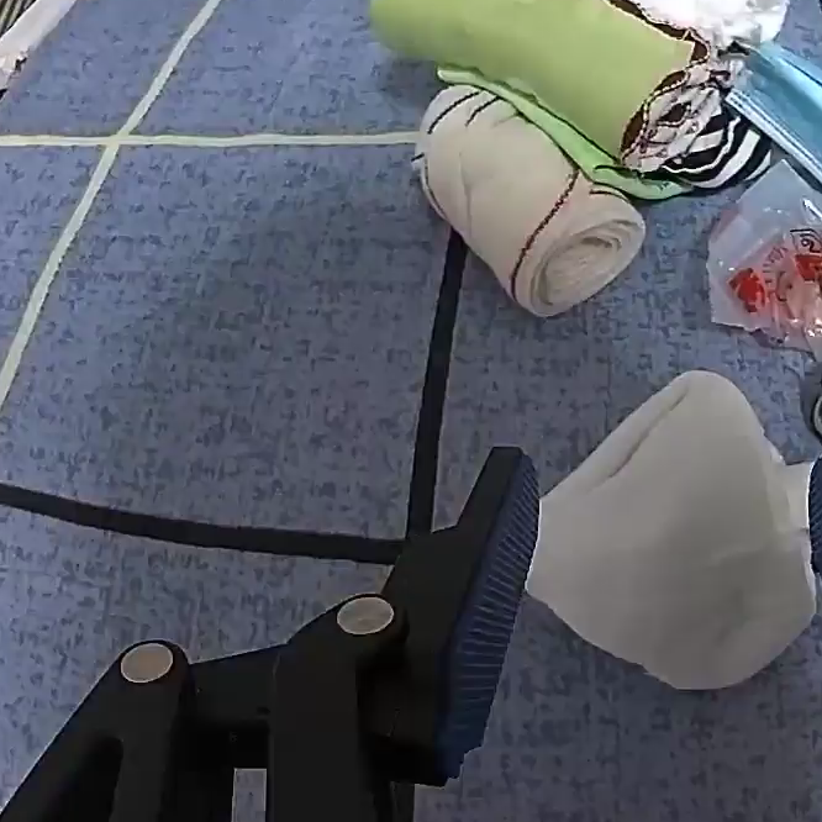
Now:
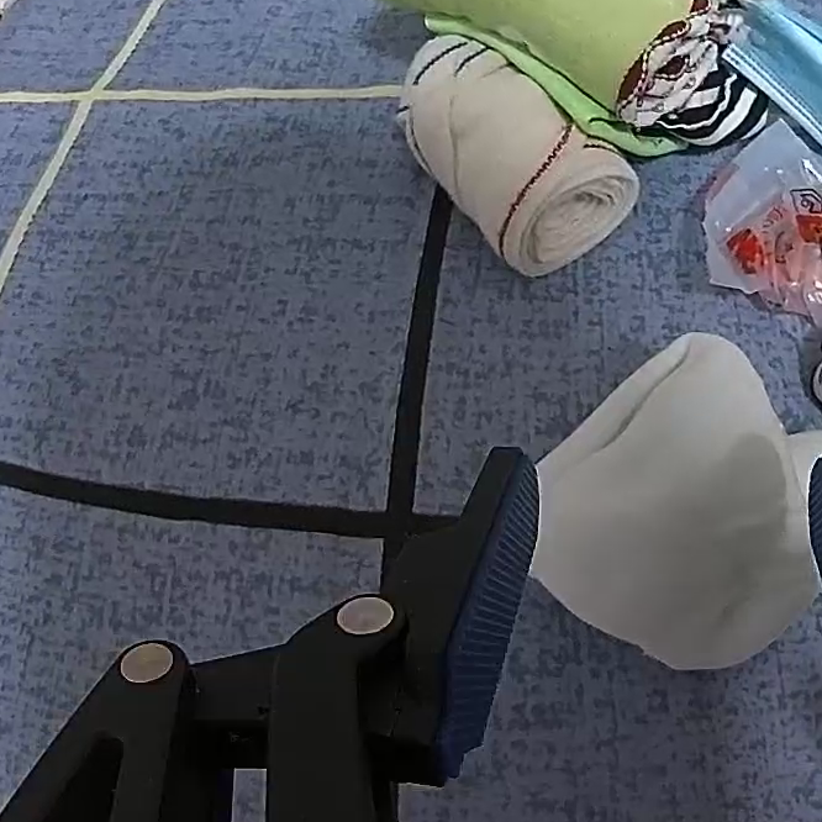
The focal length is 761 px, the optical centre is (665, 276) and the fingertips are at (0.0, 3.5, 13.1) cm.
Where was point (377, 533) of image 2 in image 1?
[395, 560]
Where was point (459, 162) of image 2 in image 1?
[472, 207]
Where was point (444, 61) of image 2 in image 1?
[457, 110]
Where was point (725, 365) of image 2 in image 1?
[723, 402]
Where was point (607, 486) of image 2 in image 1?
[611, 516]
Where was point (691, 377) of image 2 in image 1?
[691, 412]
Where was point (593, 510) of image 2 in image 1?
[597, 539]
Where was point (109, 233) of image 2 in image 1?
[137, 275]
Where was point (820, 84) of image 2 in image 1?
[819, 125]
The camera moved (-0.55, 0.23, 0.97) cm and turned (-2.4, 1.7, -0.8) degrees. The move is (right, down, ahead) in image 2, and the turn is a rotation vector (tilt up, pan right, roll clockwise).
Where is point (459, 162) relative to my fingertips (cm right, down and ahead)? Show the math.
Match in image 1: (472, 207)
Lens distortion: too large to triangulate
Estimated depth ≈ 20.8 cm
Right of the camera ≈ -5.8 cm
Down from the camera ≈ -3.2 cm
From the fingertips = (right, down, depth) - fingertips = (-5.8, -3.2, 20.8) - (0.0, 3.5, 13.1) = (-5.8, -6.7, 7.7) cm
Would closing now pinch that exact spot? no
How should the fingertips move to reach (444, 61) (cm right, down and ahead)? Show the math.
Match in image 1: (457, 110)
Lens distortion: too large to triangulate
Estimated depth ≈ 21.6 cm
Right of the camera ≈ -6.7 cm
Down from the camera ≈ -6.5 cm
From the fingertips = (right, down, depth) - fingertips = (-6.7, -6.5, 21.6) - (0.0, 3.5, 13.1) = (-6.7, -10.0, 8.5) cm
Would closing now pinch that exact spot? no
